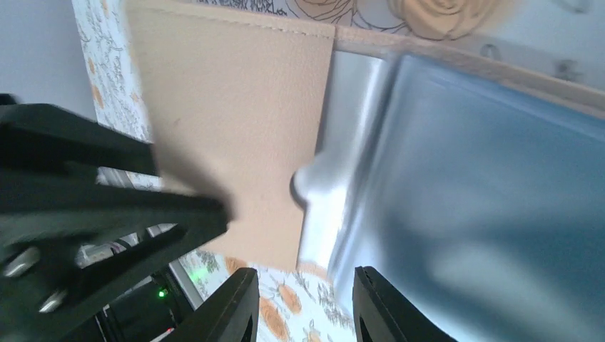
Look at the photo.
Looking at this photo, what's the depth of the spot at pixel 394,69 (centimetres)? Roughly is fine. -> roughly 9 cm
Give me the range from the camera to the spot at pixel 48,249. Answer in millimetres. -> roughly 103 mm
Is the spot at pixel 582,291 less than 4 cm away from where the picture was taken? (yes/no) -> no
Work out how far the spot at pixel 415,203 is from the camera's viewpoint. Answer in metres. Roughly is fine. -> roughly 0.09 m
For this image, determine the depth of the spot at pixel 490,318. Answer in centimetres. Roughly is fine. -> roughly 9 cm
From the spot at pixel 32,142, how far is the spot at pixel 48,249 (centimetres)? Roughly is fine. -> roughly 4 cm
